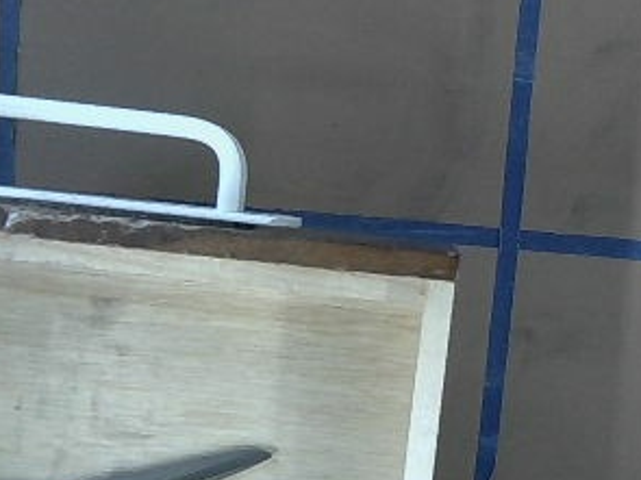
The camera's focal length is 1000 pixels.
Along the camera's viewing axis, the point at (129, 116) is 13.9 inches out.
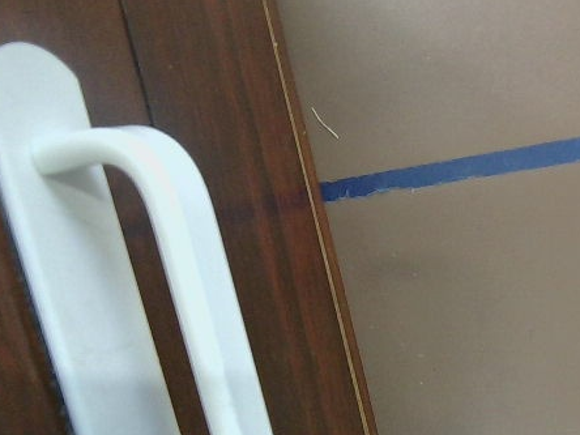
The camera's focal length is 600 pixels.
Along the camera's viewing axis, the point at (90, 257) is 5.5 inches out.
